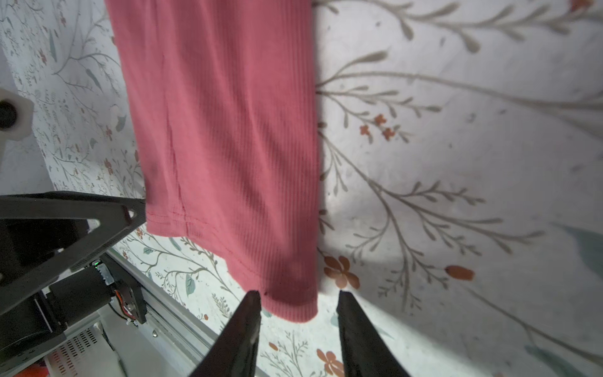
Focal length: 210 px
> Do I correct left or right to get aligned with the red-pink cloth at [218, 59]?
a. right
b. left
b.
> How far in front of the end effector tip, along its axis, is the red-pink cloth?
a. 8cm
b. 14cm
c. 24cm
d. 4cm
d.
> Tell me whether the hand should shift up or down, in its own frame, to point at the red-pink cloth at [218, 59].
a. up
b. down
a.
